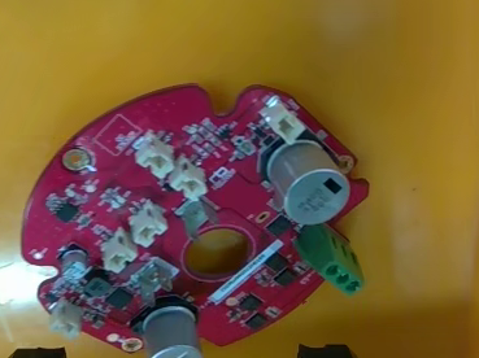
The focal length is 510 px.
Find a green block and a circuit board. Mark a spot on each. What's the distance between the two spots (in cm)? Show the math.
Green block: pixel (321, 248), depth ≈ 13.8 cm
Circuit board: pixel (127, 208), depth ≈ 13.1 cm
Difference across the image ≈ 5.3 cm
Depth difference = 13.8 - 13.1 = 0.7 cm
Distance = √(difference across the image² + depth difference²) = √(5.3² + 0.7²) = 5.3 cm
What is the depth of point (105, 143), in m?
0.122
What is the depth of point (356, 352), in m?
0.170
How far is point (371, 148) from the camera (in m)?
0.143
